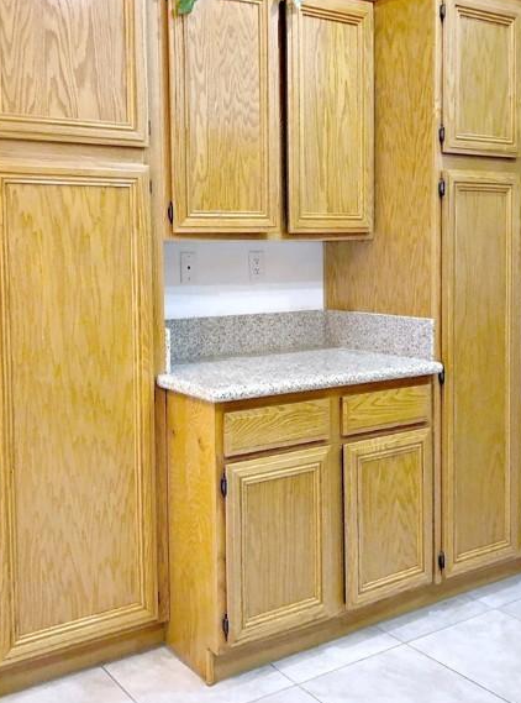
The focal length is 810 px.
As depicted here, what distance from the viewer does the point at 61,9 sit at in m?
2.28

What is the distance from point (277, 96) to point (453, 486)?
1.52 m

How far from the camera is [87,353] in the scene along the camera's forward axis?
242 cm

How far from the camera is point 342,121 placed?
288cm

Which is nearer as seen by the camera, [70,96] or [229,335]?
[70,96]

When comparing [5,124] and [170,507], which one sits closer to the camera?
[5,124]

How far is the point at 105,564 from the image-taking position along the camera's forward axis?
8.26 ft

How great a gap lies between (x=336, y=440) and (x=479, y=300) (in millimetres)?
806

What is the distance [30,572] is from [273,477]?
2.51 feet

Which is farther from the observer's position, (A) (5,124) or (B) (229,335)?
(B) (229,335)

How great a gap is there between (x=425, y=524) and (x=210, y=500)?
0.89m

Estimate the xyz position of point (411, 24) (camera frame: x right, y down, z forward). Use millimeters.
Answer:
(539, -1165, 2816)

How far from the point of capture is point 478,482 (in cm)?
304

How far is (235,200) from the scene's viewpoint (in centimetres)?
267

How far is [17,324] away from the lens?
230cm

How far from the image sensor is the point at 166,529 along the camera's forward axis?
8.67ft

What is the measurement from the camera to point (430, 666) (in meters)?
2.58

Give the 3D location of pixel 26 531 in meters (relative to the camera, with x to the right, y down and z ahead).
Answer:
(-0.68, 0.52, 2.37)

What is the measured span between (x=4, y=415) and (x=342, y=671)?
130 cm

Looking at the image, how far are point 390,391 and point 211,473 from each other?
2.41 ft

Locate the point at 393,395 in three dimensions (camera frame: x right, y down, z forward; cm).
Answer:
(46, 15, 278)
